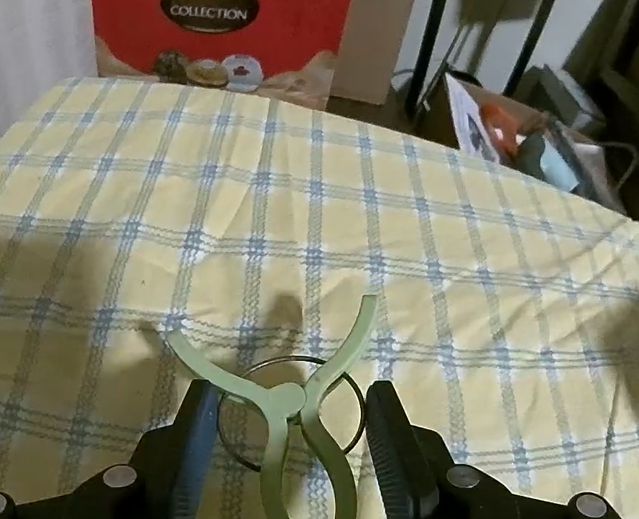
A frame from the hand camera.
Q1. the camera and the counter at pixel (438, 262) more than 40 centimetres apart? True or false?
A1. false

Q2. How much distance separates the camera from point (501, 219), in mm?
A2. 246 millimetres from the camera.

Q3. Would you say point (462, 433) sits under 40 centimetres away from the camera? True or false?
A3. true

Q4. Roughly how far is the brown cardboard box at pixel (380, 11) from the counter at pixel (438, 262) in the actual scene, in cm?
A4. The distance is about 46.4 centimetres.

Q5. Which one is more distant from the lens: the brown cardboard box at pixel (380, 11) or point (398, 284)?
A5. The brown cardboard box at pixel (380, 11), it's more distant.

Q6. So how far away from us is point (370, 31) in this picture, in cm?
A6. Close to 55.5 centimetres.

